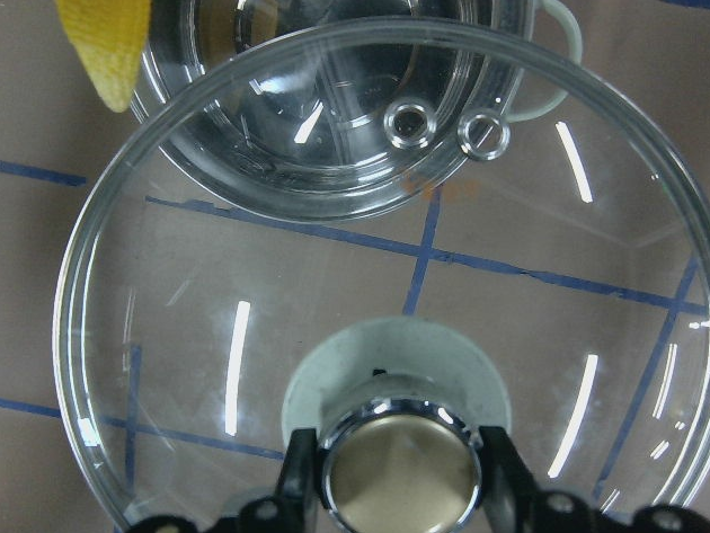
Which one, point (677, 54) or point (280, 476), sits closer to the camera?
point (280, 476)

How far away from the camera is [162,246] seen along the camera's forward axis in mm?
461

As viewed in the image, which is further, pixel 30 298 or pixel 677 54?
pixel 30 298

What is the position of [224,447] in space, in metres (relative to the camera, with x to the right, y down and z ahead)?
(-0.128, 0.179, 0.514)

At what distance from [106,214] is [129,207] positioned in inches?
11.56

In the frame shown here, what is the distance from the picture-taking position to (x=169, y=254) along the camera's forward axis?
0.46 metres

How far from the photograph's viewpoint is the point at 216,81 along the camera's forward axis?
0.596 feet

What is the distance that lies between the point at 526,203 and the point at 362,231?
0.473ft

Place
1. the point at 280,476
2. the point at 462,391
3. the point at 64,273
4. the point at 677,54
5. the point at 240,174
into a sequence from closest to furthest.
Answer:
the point at 280,476
the point at 462,391
the point at 64,273
the point at 240,174
the point at 677,54

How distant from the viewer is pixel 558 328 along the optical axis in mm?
483

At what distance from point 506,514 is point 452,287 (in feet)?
1.17

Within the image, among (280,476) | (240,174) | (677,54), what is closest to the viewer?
(280,476)

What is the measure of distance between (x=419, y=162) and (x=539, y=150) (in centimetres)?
16.5

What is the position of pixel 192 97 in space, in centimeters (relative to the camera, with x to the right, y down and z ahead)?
(-5.7, -5.9, 18.2)

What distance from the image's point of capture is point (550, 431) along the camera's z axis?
512 mm

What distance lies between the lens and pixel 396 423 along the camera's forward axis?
129 millimetres

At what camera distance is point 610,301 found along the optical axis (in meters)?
0.47

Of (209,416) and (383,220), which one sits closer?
(383,220)

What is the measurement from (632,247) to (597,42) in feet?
0.58

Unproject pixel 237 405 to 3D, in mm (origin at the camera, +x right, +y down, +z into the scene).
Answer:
(-113, 133, 500)

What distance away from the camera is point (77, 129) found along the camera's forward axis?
1.449ft

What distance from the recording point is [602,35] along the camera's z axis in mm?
412

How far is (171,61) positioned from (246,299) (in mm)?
213
